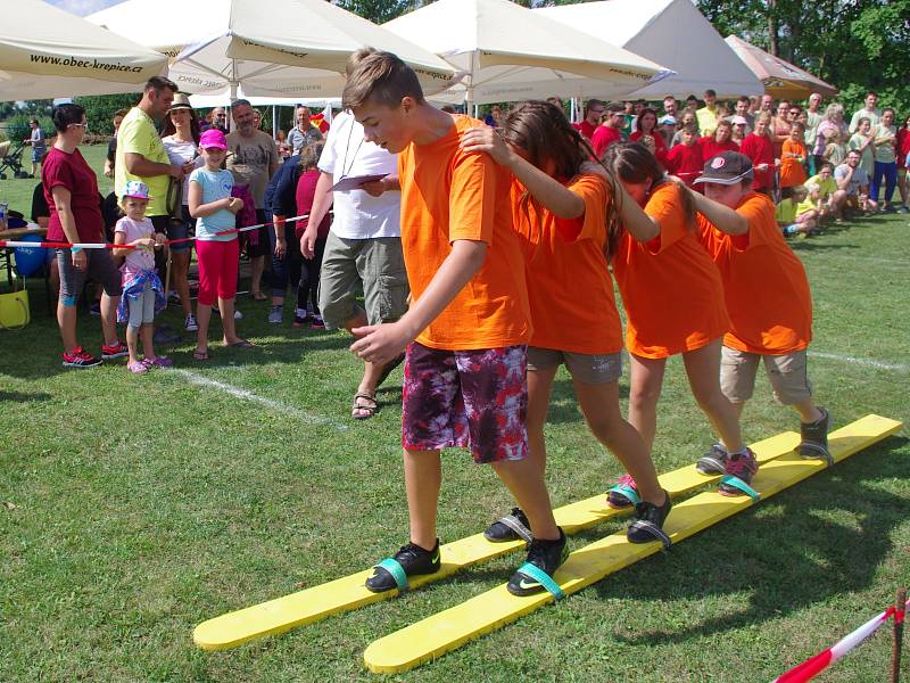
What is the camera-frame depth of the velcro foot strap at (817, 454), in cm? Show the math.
Edge pixels: (797, 447), (833, 458)
Real span parallel to the image plane ~ 19.8 cm
Apparent span = sqrt((833 - 797)**2 + (458 - 447)**2) = 38 px
Focal length ~ 890 px
Depth = focal length * real span / apparent span = 890 * 19.8 / 38 = 463.7 cm
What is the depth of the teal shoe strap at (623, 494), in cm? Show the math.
Edge pixels: (606, 499), (640, 499)
Real span parallel to the image plane ~ 16.0 cm
Apparent span = 640 - 606 = 34 px
Depth = focal length * real span / apparent span = 890 * 16.0 / 34 = 418.8 cm
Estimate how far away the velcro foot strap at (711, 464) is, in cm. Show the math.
Edge pixels: (696, 465), (725, 464)
Real span parallel to the image plane ~ 15.1 cm
Apparent span = sqrt((725 - 696)**2 + (465 - 464)**2) = 29 px
Depth = focal length * real span / apparent span = 890 * 15.1 / 29 = 463.4 cm
